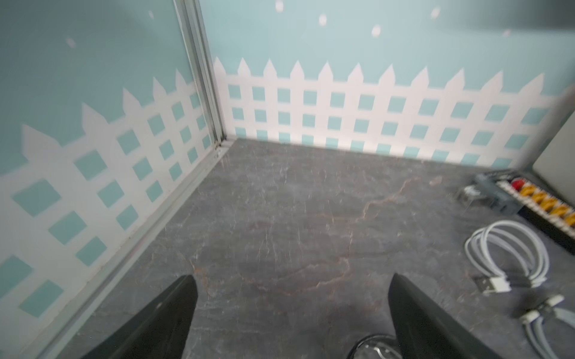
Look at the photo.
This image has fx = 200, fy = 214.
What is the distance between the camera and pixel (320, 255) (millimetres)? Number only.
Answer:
263
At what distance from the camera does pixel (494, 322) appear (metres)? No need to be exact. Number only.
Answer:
0.21
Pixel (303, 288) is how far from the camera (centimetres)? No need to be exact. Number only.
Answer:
23
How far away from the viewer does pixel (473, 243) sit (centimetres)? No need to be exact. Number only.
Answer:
27
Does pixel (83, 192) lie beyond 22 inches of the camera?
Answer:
No.
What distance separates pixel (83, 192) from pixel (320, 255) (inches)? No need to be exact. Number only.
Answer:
13
